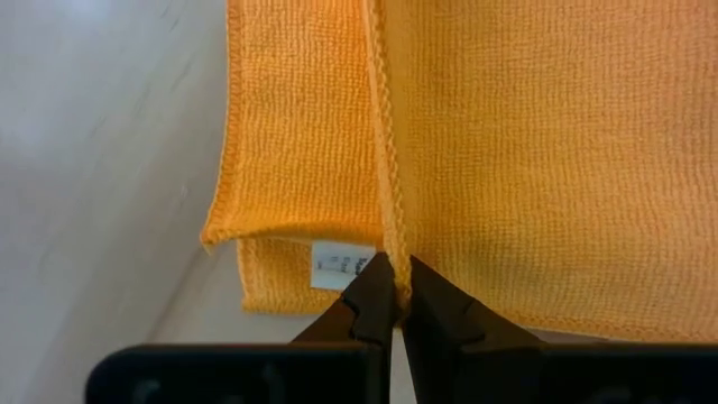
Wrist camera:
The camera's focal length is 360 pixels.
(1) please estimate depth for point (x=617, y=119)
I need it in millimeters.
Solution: 116
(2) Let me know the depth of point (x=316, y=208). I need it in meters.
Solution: 0.120
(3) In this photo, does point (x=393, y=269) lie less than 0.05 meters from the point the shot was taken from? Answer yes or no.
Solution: No.
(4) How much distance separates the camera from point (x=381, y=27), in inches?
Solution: 4.5
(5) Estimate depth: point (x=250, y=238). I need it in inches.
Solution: 4.7
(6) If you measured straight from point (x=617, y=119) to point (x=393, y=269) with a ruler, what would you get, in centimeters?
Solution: 9.0
